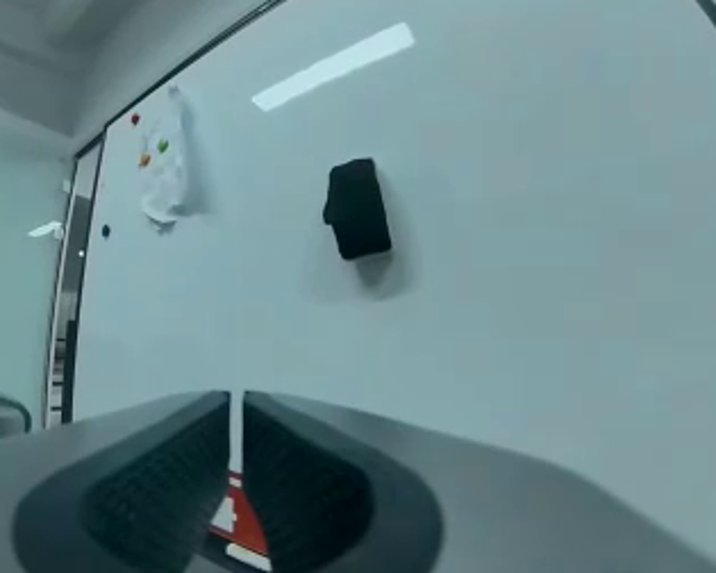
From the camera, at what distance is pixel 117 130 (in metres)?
0.667

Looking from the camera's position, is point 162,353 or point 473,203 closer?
point 473,203

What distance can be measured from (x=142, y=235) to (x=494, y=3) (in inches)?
26.36

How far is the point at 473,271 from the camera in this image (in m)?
0.337

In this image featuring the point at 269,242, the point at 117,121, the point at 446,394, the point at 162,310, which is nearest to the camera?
the point at 446,394

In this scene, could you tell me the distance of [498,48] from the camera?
34.1 centimetres

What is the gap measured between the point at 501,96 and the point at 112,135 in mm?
877

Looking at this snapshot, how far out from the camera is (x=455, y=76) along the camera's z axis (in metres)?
0.360

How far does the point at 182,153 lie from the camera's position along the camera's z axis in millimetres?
510

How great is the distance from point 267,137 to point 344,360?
329 millimetres

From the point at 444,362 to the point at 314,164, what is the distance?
275 mm

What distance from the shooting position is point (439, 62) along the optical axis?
368 millimetres

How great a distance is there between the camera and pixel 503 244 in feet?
1.079

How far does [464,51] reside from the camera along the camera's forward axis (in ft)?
1.171

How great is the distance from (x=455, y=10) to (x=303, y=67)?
0.749 feet

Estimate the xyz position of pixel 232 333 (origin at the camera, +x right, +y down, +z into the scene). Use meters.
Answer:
(-0.162, 0.066, 0.438)

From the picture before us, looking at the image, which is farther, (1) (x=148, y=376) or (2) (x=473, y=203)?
(1) (x=148, y=376)

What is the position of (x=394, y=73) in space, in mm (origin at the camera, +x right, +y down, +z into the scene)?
(60, -259, 392)

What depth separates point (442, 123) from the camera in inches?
14.27

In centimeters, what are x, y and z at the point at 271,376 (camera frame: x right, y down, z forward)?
(-9.9, 11.0, 40.6)

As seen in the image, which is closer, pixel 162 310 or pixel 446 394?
pixel 446 394

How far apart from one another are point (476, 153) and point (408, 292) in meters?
0.156

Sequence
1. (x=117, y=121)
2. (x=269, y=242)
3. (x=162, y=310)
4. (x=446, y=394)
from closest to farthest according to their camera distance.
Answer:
(x=446, y=394)
(x=269, y=242)
(x=162, y=310)
(x=117, y=121)
